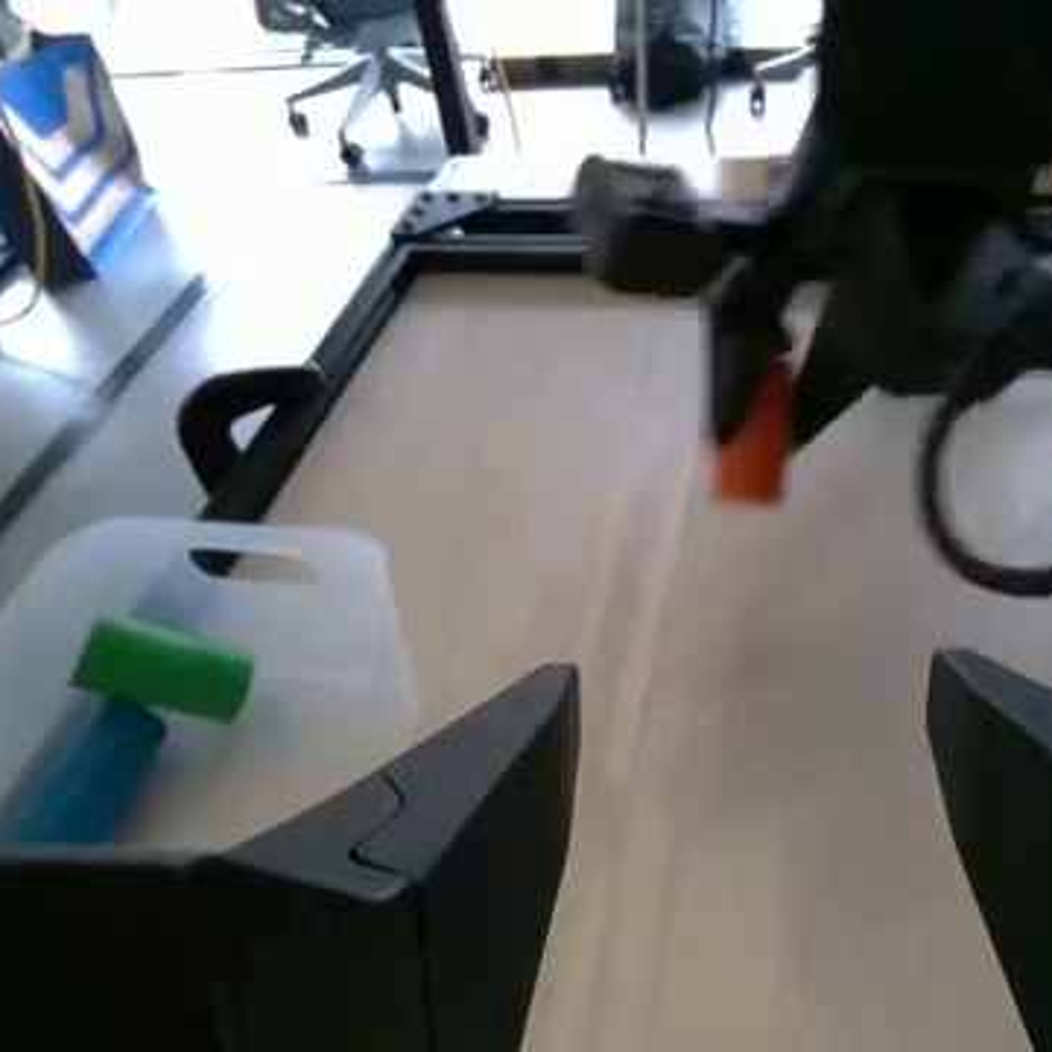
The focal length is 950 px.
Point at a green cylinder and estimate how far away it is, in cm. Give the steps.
Location: (165, 670)
Endpoints: (154, 707), (174, 633)
Size in pixels = √((174 - 154)² + (707 - 633)²) = 77 px
Physical size ≈ 2.9 cm
Depth = focal length · physical size / size in pixels = 950 · 2.9 / 77 = 35.8 cm
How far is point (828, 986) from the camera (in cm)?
30.2
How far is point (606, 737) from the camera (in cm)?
37.4
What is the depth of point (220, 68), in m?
3.240
